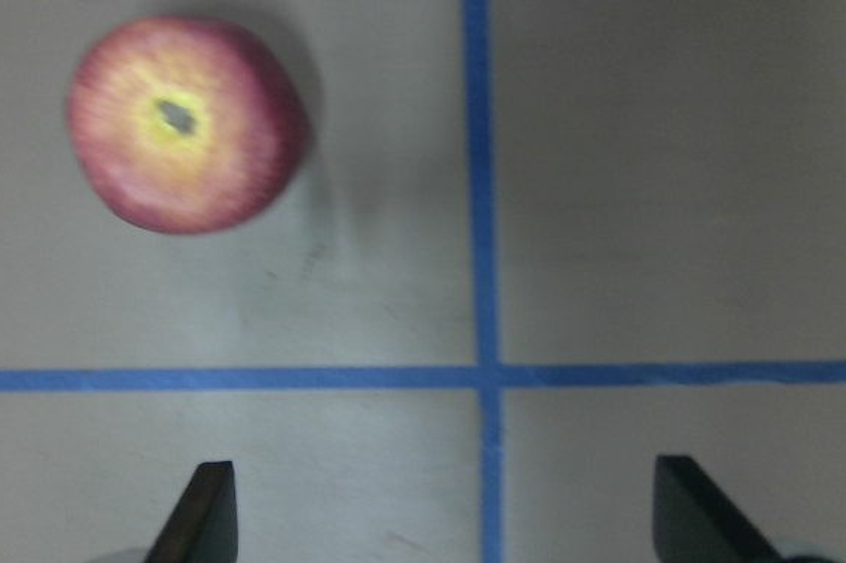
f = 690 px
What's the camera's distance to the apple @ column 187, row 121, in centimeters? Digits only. 20.6
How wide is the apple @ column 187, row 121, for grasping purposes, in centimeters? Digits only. 7.0
